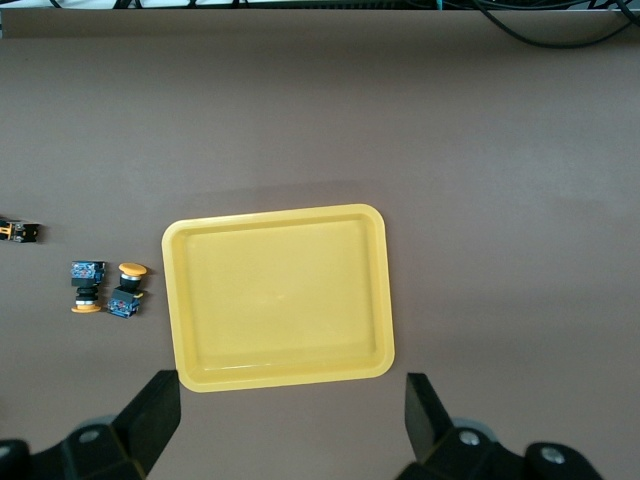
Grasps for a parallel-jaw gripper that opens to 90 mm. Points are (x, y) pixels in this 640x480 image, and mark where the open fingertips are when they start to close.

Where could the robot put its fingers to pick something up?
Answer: [[88, 257], [92, 313]]

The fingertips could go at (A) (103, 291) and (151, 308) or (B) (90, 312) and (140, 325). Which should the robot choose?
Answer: A

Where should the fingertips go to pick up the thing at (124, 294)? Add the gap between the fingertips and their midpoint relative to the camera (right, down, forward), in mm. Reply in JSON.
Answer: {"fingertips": [[115, 284], [149, 296]], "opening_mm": 58, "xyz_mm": [-298, 77, 603]}

